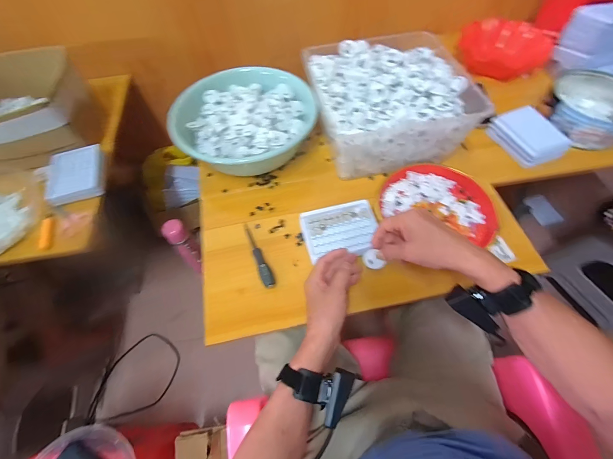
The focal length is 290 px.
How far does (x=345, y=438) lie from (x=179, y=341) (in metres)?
0.678

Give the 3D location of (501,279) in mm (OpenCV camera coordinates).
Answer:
(230, 59, 341)

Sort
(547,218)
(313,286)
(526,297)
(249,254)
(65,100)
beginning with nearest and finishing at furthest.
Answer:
(526,297) → (313,286) → (249,254) → (65,100) → (547,218)

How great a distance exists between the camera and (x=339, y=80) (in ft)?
1.903

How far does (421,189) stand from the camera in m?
0.583

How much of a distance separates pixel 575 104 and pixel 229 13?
840 mm

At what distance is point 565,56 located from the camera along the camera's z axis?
70.1 cm

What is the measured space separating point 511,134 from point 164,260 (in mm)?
1060

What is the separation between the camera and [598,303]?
78.6cm

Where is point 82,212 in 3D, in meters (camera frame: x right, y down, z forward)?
(-0.460, -0.035, 0.592)

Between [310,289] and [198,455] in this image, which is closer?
[310,289]

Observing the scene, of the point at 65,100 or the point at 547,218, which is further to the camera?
the point at 547,218

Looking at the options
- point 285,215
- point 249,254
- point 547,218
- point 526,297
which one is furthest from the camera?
point 547,218

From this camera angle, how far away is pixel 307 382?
0.370 m

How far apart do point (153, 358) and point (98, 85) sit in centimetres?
75.6

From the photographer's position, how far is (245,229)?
55.2 centimetres

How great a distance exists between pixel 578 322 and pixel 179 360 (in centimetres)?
93.0

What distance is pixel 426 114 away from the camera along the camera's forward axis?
54.5 centimetres

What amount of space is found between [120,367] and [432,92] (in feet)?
3.462

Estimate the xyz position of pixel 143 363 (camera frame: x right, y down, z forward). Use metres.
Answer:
(-0.478, 0.393, 0.847)

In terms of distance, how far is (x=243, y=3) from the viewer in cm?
67.5

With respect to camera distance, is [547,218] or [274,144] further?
[547,218]

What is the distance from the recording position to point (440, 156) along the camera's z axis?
0.601m
